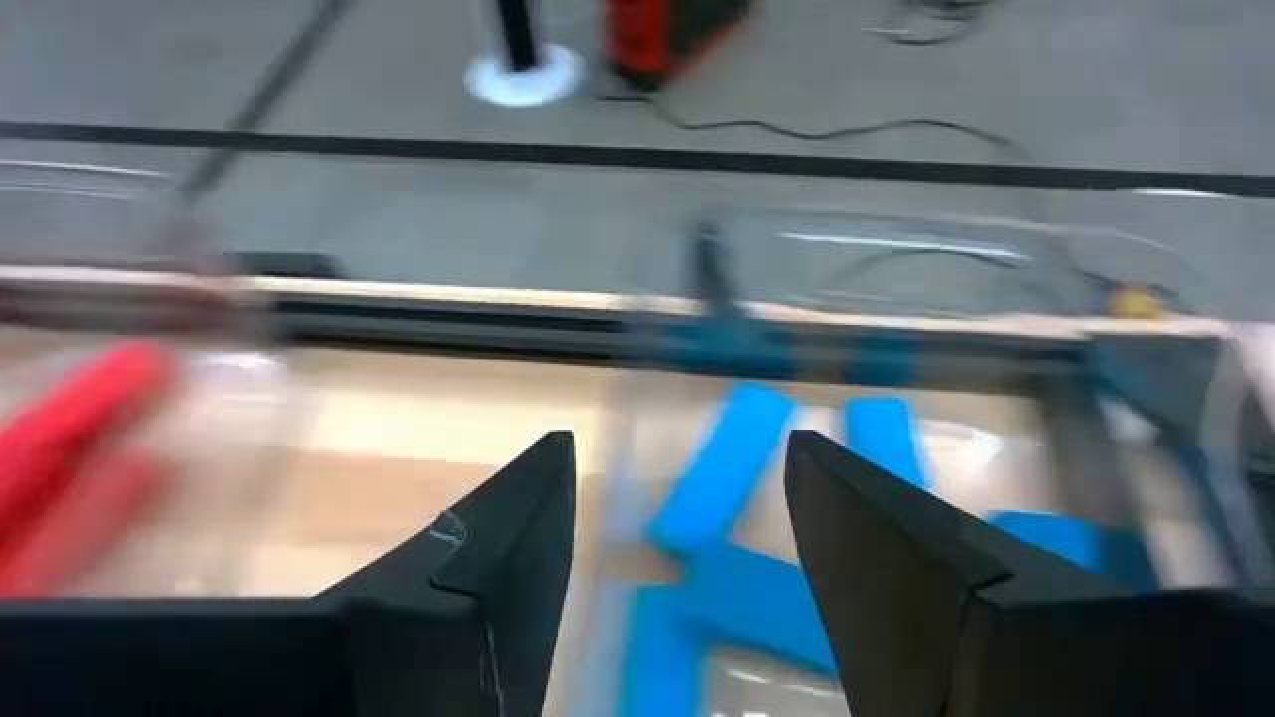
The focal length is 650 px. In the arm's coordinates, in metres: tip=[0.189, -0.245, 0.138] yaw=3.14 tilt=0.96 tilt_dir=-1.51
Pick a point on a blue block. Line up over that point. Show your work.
Blue block: pixel (706, 500)
Spot straight below the gripper: (699, 624)
Gap right in the image ~ 0.005 m
Gap up in the image ~ 0.045 m
Image right, in the arm's axes = (cos(yaw), sin(yaw)) = (cos(3.14), sin(3.14)) = (-1.000, 0.002)
Image up, in the arm's axes = (-sin(yaw), cos(yaw)) = (-0.002, -1.000)
Move = gap right * image right + gap up * image up = 0.005 * (-1.000, 0.002) + 0.045 * (-0.002, -1.000) = (-0.005, -0.045) m
Target = tip + move = (0.189, -0.245) + (-0.005, -0.045) = (0.184, -0.290) m
Length of the move = sqrt((-0.005)**2 + (-0.045)**2) = 0.045 m
Lined up before moving (within 0.02 m)? 0.045 >= 0.02, so no
